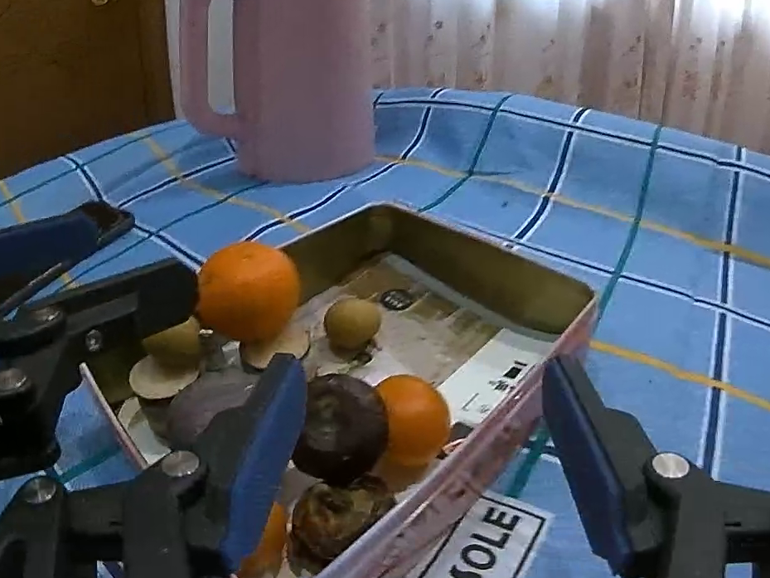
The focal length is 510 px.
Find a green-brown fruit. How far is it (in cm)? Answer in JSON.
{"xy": [351, 323], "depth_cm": 24.7}
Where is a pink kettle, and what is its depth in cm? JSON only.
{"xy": [283, 60], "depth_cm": 41.1}
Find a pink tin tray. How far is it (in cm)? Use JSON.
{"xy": [503, 437], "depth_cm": 17.7}
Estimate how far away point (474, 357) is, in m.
0.25
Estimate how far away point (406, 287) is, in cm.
30.4
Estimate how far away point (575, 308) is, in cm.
24.1
